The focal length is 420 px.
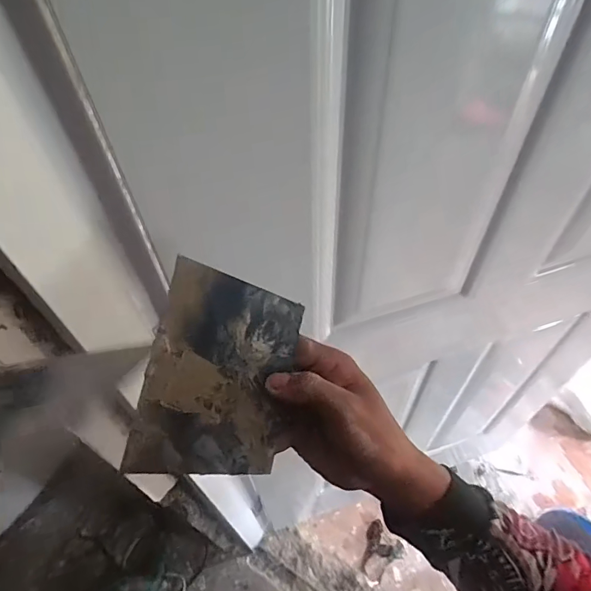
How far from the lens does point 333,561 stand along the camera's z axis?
48.82 inches

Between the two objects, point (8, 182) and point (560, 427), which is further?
point (560, 427)

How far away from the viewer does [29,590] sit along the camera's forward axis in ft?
3.90

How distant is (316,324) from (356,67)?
278 millimetres

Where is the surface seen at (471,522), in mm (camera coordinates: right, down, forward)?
(134, 172, 317)

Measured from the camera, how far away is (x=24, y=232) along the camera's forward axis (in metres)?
0.27

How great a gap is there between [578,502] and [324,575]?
1.04 meters

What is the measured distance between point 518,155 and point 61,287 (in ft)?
1.34

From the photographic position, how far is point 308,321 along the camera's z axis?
476 millimetres

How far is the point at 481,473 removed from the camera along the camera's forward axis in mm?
1577

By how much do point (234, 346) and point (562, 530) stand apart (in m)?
1.52

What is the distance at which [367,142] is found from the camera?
1.059ft

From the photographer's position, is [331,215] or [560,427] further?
[560,427]

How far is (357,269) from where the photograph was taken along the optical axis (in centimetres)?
43.7

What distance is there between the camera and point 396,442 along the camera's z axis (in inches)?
11.55

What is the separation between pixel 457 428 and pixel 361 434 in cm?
155.2

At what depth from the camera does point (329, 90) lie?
28.8cm

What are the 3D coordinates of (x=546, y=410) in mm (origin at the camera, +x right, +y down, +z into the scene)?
(1008, 461, 1676)

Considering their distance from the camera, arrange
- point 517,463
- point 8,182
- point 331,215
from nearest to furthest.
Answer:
point 8,182 < point 331,215 < point 517,463

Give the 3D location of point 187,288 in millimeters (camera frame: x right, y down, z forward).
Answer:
(-77, -5, 297)

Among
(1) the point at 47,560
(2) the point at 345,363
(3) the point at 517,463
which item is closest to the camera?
(2) the point at 345,363

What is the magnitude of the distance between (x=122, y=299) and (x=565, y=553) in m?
0.42

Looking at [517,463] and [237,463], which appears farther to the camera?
[517,463]
